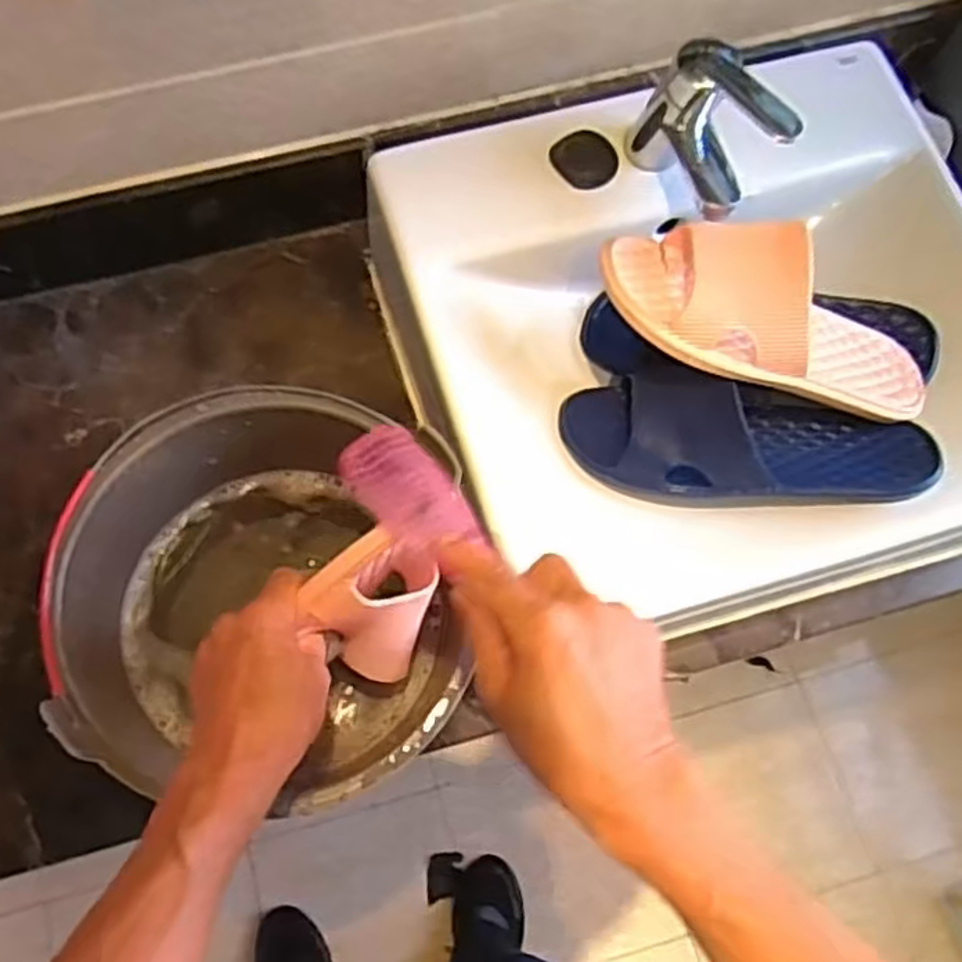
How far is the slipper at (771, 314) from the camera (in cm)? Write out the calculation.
Edge pixels: (602, 273), (916, 363)
Real size parallel to the image plane ~ 22.6 cm
Apparent size = sqrt((916 - 602)**2 + (363 - 273)**2) = 327 px
Focal length ~ 880 px
Depth = focal length * real size / apparent size = 880 * 22.6 / 327 = 60.8 cm
